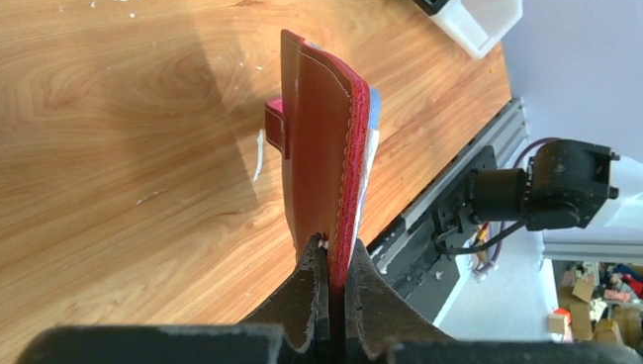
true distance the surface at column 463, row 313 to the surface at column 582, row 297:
398 cm
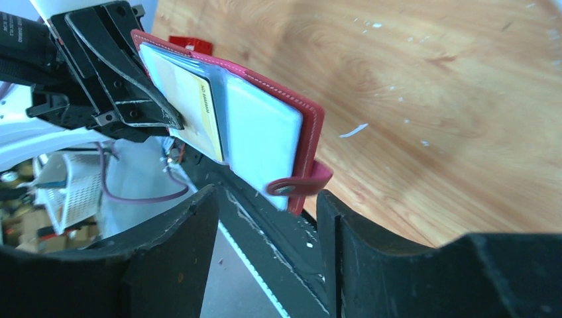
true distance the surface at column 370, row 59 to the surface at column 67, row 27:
27 cm
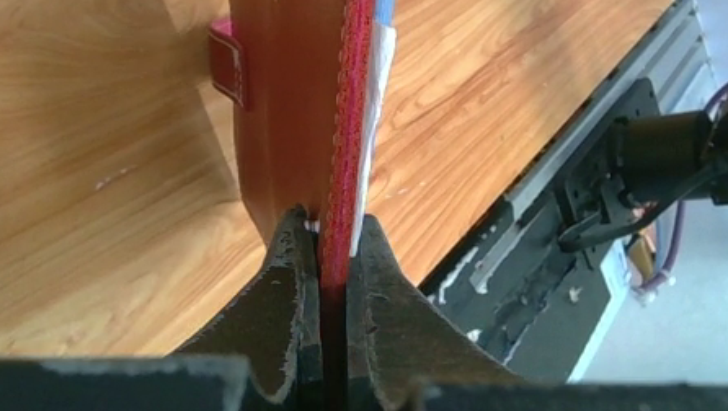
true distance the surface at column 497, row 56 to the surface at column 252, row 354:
37 cm
